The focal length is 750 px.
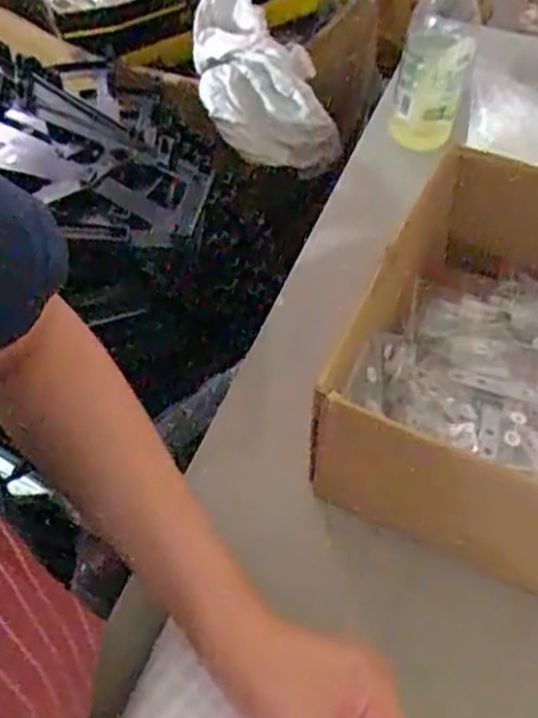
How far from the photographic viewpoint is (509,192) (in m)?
0.558

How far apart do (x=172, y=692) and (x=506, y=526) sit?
21.5cm

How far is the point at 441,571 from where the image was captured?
19.72 inches

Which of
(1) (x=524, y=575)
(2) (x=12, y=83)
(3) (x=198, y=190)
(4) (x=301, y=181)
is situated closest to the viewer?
(1) (x=524, y=575)

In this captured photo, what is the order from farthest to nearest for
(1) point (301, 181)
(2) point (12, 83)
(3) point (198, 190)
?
(1) point (301, 181), (2) point (12, 83), (3) point (198, 190)

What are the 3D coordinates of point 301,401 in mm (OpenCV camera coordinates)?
(25, 32, 575)

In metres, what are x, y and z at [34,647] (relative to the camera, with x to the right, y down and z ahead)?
(-0.090, 0.110, 0.287)

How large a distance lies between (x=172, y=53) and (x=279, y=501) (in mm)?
513

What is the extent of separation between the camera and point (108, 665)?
0.452m

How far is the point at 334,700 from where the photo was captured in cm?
40.1

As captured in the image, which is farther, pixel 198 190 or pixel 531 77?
pixel 531 77

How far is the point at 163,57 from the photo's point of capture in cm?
80.5

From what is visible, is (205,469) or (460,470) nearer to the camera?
(460,470)

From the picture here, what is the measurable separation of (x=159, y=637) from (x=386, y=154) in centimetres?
48.0

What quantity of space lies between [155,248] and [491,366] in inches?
10.51

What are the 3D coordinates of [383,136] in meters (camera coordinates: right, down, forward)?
(0.110, -0.215, 0.718)

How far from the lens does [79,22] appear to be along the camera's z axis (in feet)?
2.699

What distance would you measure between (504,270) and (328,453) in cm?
22.7

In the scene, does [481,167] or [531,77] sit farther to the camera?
[531,77]

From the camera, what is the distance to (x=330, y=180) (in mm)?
784

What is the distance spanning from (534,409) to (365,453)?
12.1 centimetres

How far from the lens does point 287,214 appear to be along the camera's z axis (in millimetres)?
740

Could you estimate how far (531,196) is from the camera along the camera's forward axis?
0.552 metres
